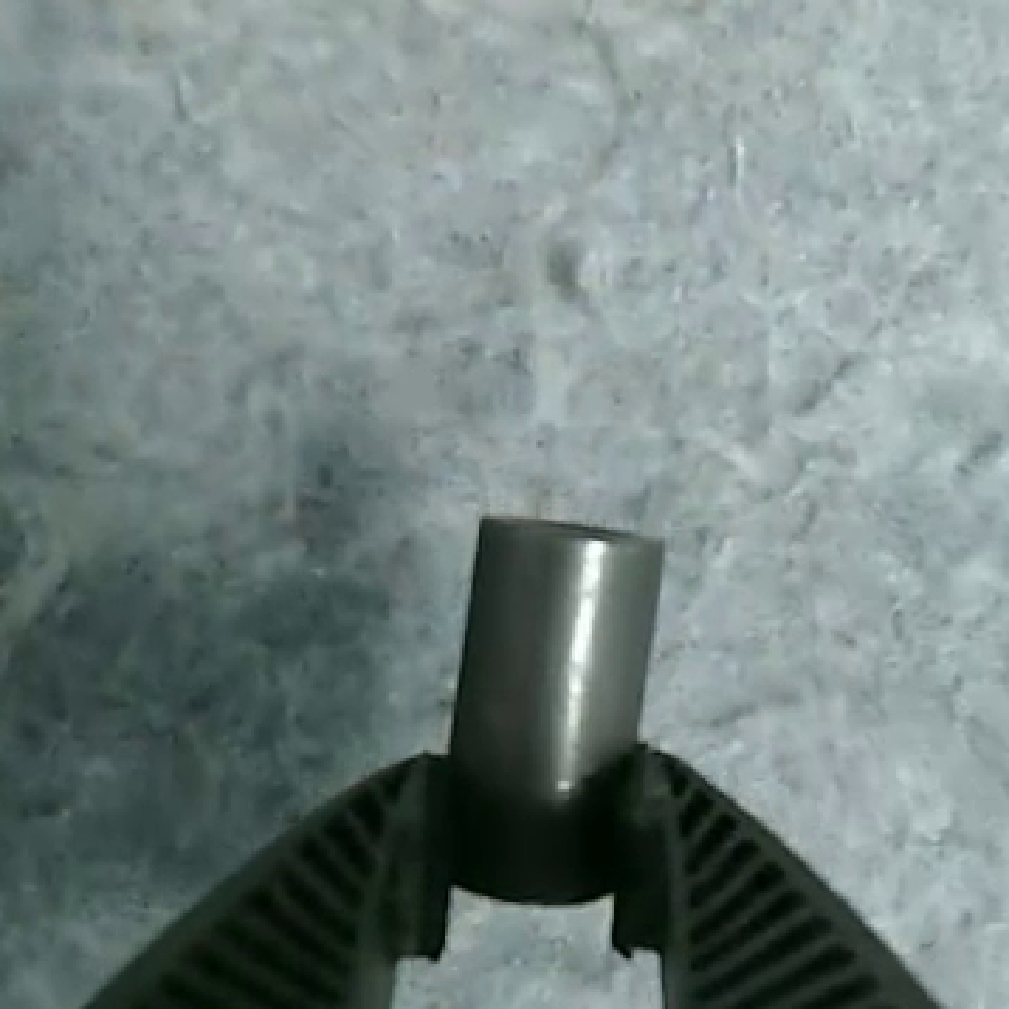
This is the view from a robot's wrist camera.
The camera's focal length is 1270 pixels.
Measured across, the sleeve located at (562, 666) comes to 1.8 centimetres.
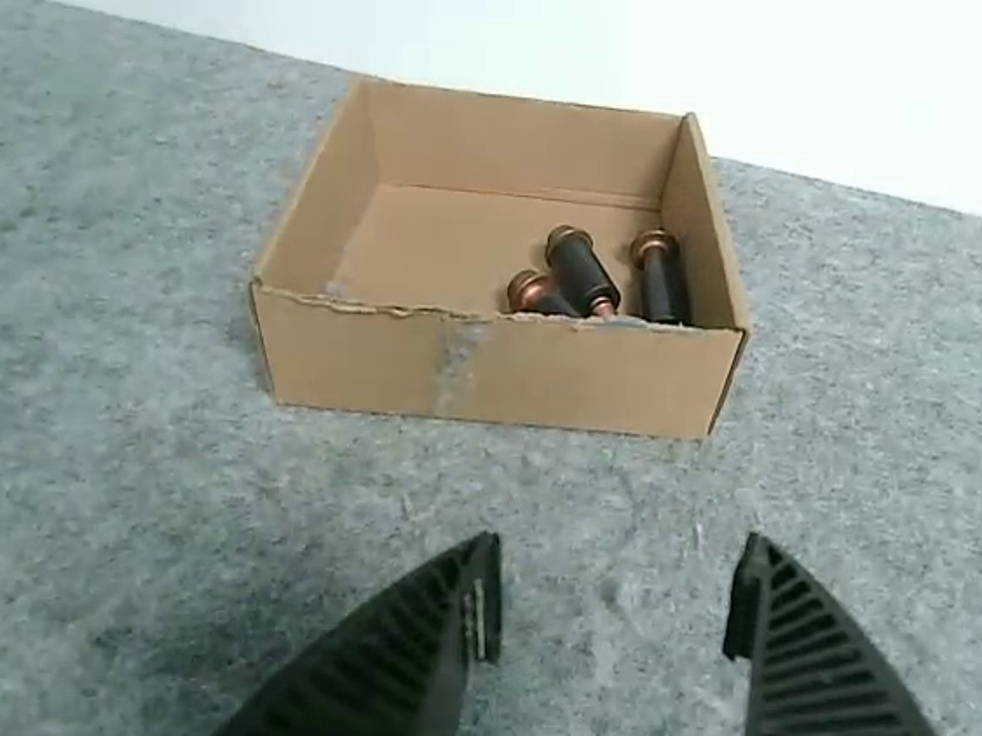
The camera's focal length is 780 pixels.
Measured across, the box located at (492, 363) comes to 15.0 centimetres.
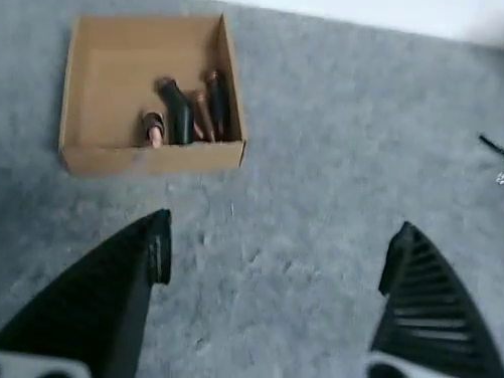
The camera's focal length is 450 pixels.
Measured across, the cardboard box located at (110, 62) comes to 15.1 centimetres.
